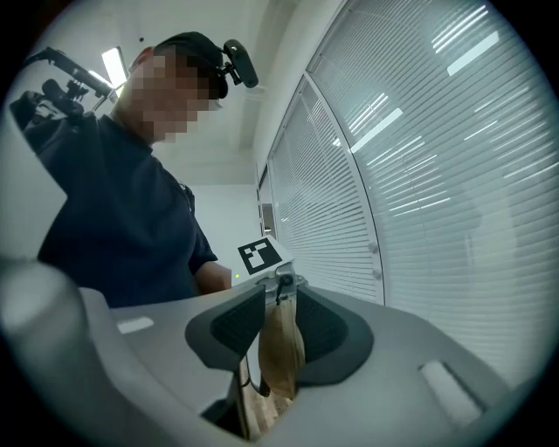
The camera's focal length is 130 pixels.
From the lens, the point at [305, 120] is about 77.6 centimeters away.
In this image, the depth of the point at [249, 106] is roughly 166.1 centimeters.
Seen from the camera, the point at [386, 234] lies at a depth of 36.7 centimeters.
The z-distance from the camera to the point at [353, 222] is 50.5 centimeters.
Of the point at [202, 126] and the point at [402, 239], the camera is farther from the point at [202, 126].
